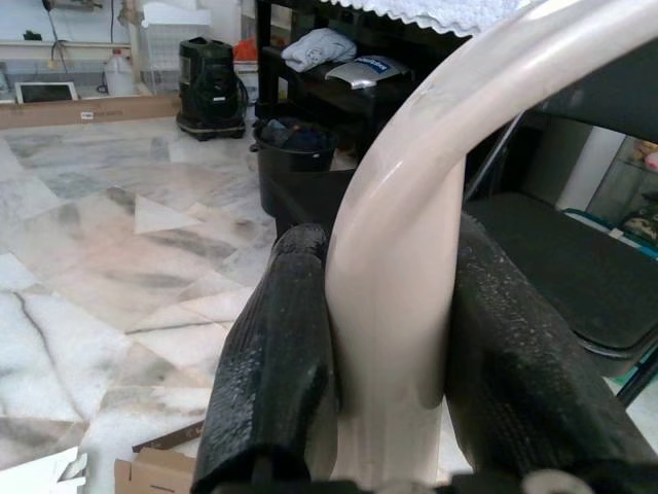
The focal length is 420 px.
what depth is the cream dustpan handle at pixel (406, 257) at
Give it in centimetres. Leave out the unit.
6.0

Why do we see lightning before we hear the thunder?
Light travels much faster than sound, so the flash reaches us first.

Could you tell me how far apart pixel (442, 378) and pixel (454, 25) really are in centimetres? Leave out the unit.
120.9

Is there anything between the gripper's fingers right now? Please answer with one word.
Yes

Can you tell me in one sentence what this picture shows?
Two black gripper fingers are around a smooth, curved cream-coloured object in a room with a marble-patterned floor, a black folding chair and a cluttered black shelf.

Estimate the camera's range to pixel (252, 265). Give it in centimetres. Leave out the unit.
119.1

